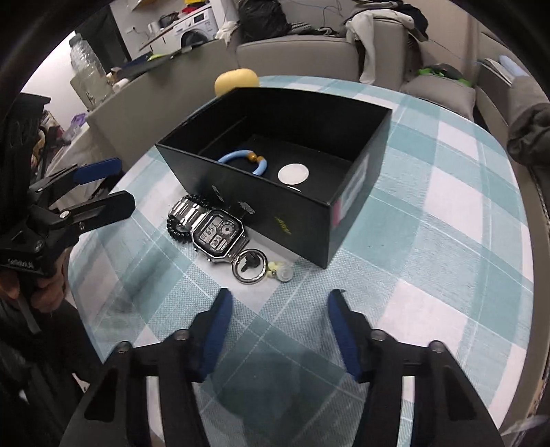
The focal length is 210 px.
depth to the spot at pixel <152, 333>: 14.3 centimetres
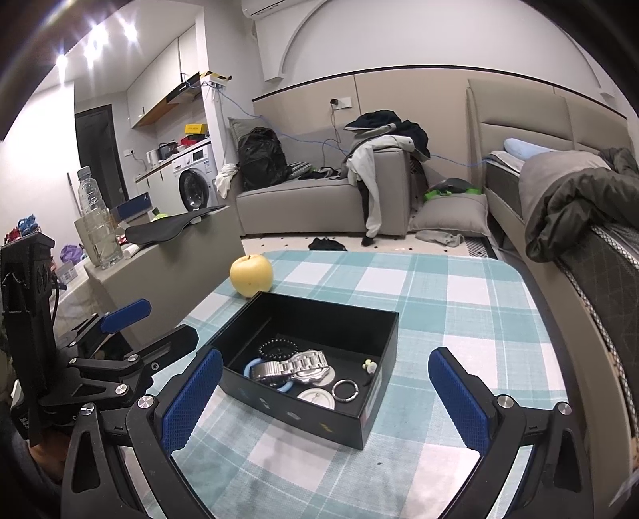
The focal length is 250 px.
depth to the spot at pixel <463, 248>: 116.9 centimetres
